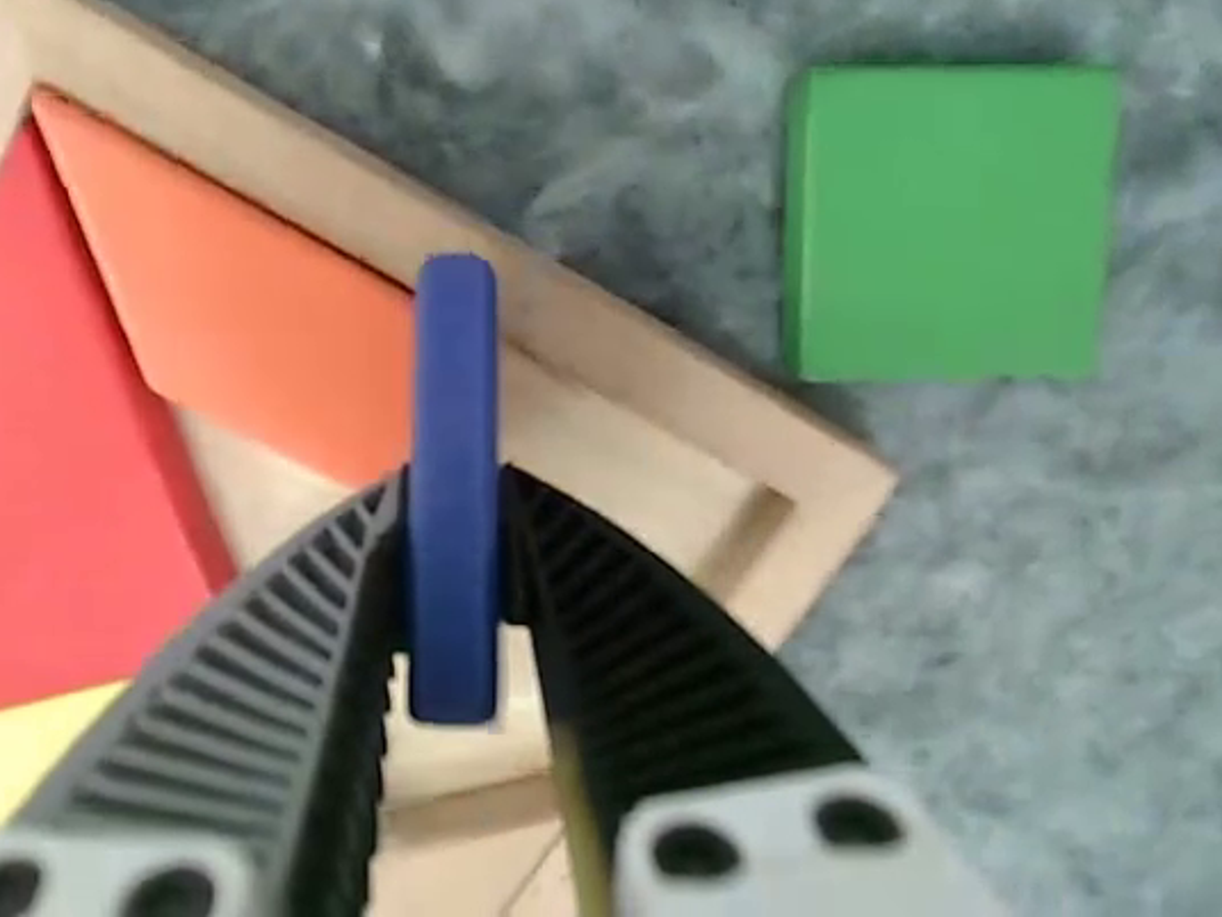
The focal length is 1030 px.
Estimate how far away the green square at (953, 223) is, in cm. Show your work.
Actual size ≈ 3.7 cm
Endpoints: (785, 223), (1109, 223)
Apparent size = 1109 − 785 = 324 px
Depth = focal length × actual size / apparent size = 1030 × 3.7 / 324 = 11.8 cm
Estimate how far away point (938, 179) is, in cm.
11.7
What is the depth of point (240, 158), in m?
0.115
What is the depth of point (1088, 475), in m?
0.138
